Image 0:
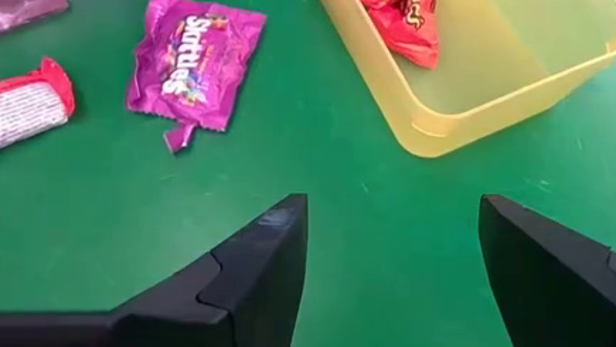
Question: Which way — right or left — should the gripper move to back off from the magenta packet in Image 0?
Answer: right

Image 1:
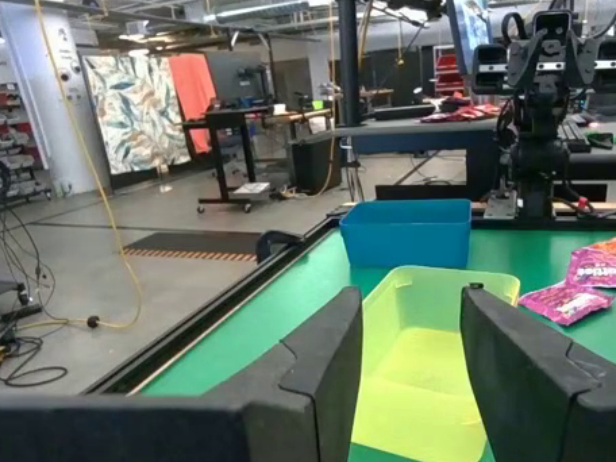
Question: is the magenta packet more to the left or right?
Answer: right

